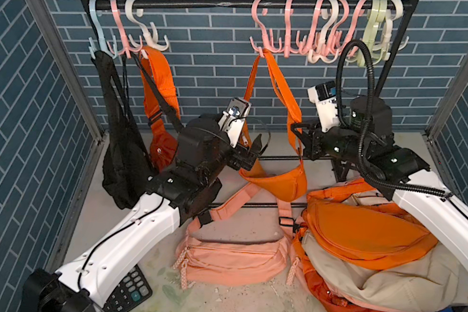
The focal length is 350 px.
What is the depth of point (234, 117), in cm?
64.1
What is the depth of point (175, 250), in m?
0.921
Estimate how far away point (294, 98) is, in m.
0.741
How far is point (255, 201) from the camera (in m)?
1.041
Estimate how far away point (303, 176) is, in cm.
84.0
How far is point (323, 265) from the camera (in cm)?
77.6
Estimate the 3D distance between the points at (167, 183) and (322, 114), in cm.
31.7
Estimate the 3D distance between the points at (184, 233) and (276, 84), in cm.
46.6
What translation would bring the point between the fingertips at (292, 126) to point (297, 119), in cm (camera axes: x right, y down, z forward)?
0.9, -1.1, -2.1
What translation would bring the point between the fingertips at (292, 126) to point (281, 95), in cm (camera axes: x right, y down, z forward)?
-2.8, -6.0, -4.0
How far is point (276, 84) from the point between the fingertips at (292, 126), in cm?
10.0
